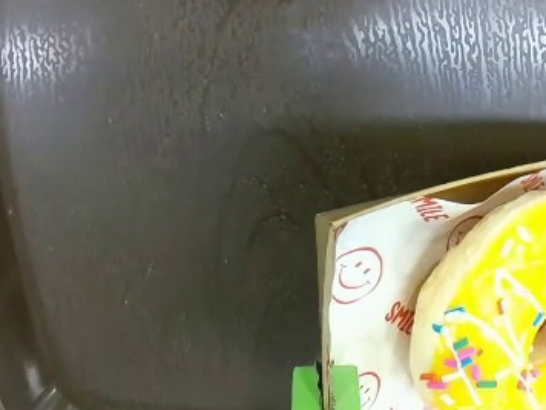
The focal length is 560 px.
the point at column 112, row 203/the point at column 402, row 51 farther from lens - the point at column 112, row 203
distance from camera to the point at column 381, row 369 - 15.9 centimetres
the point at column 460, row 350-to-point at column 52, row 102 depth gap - 5.9 centimetres
